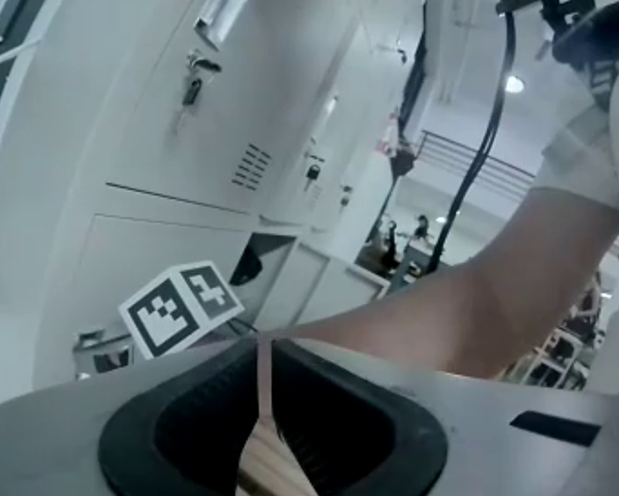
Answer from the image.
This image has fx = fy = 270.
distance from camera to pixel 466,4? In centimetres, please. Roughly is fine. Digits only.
316
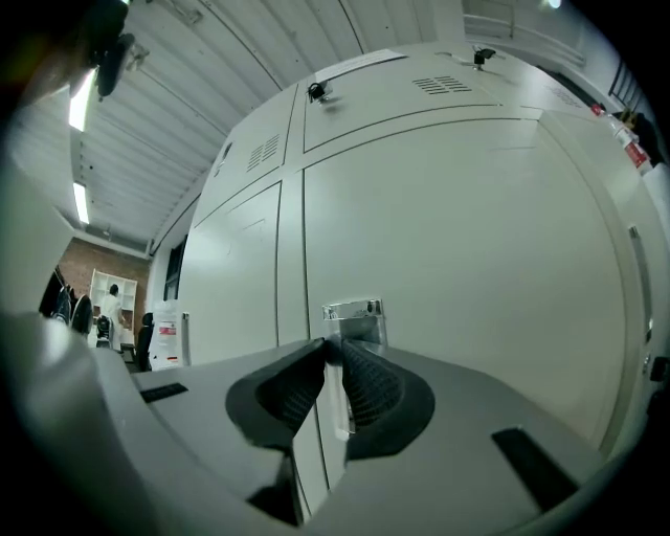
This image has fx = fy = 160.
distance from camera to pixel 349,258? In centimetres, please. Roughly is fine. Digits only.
11
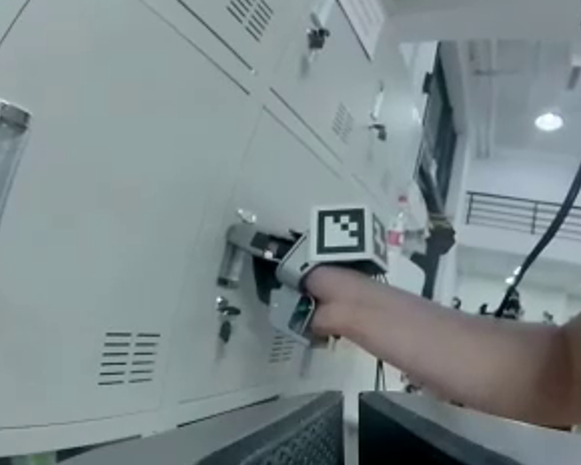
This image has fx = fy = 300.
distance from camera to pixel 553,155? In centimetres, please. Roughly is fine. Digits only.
463
